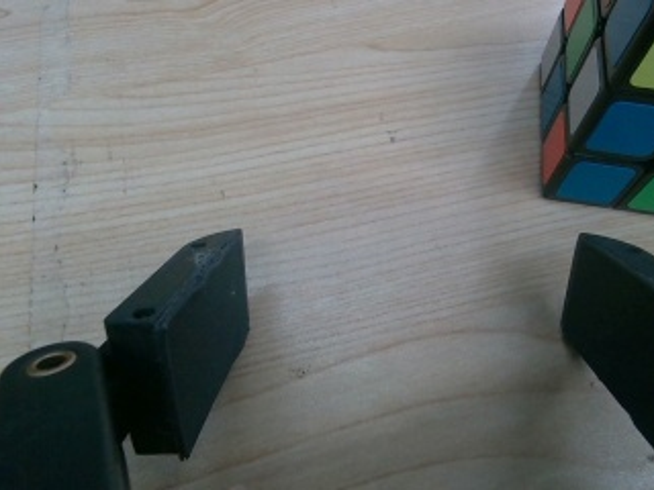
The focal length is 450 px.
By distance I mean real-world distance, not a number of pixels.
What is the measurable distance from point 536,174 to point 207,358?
9.7 cm

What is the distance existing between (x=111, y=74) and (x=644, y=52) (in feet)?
0.480

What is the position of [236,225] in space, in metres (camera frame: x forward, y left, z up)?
(0.118, 0.023, 0.005)

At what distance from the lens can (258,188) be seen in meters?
0.122

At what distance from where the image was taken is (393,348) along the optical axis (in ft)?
0.326

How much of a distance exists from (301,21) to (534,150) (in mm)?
90

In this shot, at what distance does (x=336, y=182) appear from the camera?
12.2cm

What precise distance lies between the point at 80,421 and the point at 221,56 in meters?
0.125

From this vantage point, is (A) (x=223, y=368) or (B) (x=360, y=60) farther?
(B) (x=360, y=60)

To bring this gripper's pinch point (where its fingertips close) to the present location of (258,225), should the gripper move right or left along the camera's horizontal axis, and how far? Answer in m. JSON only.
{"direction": "left", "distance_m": 0.037}

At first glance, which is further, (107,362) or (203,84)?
(203,84)

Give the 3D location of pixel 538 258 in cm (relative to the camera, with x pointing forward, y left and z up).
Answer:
(10.6, -5.3, -0.3)

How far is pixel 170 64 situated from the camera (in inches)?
5.82

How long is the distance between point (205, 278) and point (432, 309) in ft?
0.175

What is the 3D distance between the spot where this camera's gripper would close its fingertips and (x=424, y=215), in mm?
17

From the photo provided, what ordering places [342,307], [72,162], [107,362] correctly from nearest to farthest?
[107,362] < [342,307] < [72,162]

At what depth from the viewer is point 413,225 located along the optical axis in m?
0.113

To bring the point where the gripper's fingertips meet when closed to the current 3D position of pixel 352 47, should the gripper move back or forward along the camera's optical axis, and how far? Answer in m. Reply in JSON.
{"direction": "forward", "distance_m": 0.034}

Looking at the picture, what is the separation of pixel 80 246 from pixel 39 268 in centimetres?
1.0

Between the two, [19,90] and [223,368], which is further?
[19,90]

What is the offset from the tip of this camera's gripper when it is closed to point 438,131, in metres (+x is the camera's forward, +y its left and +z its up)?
(0.015, -0.013, 0.041)

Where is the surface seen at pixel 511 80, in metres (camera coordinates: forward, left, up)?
(0.135, -0.058, 0.052)

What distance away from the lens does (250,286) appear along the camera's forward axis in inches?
4.30

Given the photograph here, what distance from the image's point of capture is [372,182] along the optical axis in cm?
12.1

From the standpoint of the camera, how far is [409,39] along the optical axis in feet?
0.481

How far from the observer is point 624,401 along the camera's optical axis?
0.070m

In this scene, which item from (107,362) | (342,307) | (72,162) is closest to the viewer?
(107,362)
